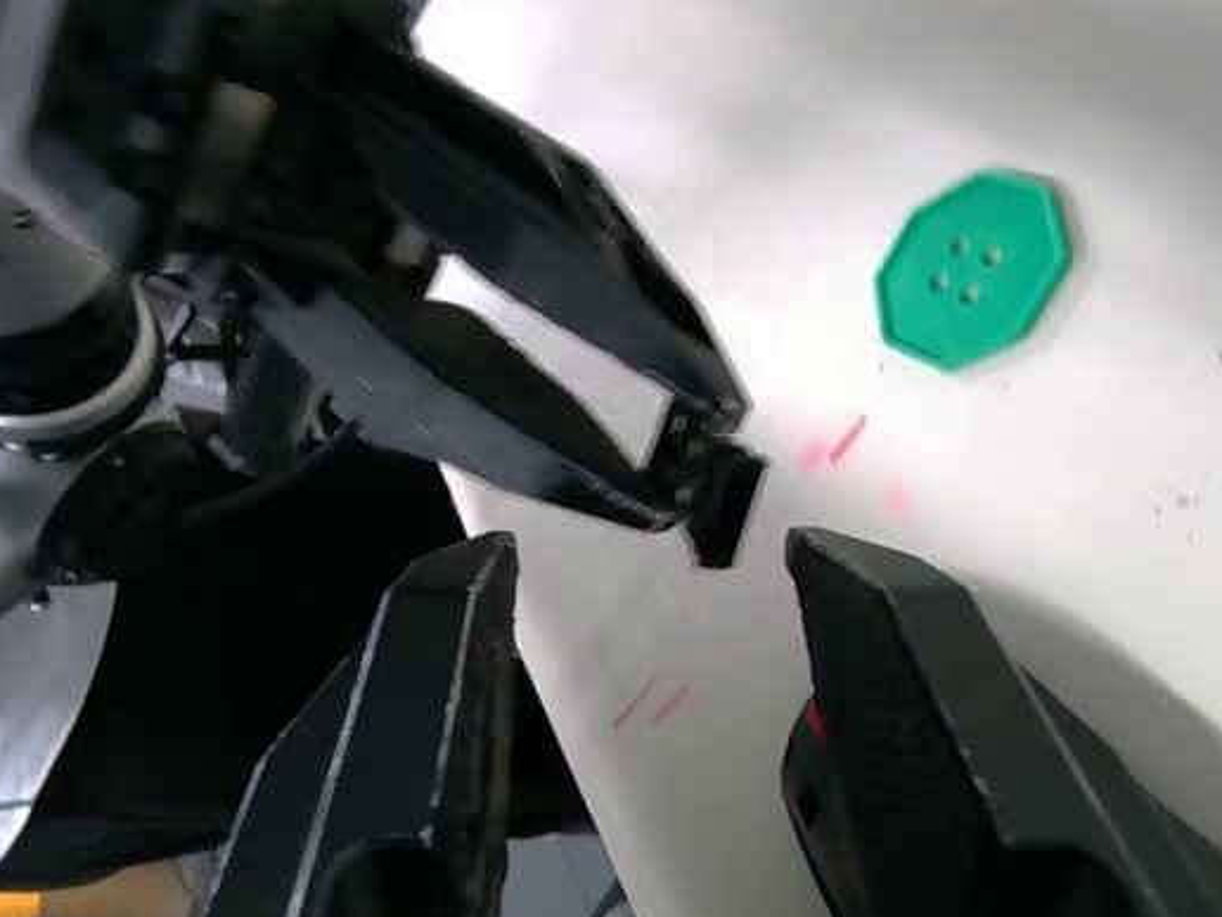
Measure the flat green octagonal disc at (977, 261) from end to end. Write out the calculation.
Physical size ≈ 4.5 cm
Endpoints: (921, 358), (1027, 176)
Apparent size = √((1027 − 921)² + (358 − 176)²) = 211 px
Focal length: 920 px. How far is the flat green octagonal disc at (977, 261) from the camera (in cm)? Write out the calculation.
Distance = focal length × physical size ÷ apparent size = 920 × 4.5 ÷ 211 = 19.6 cm
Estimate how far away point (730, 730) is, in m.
0.236
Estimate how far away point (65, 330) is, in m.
0.242
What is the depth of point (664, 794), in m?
0.249
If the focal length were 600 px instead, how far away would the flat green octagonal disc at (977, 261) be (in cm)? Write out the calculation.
Distance = focal length × physical size ÷ apparent size = 600 × 4.5 ÷ 211 = 12.8 cm
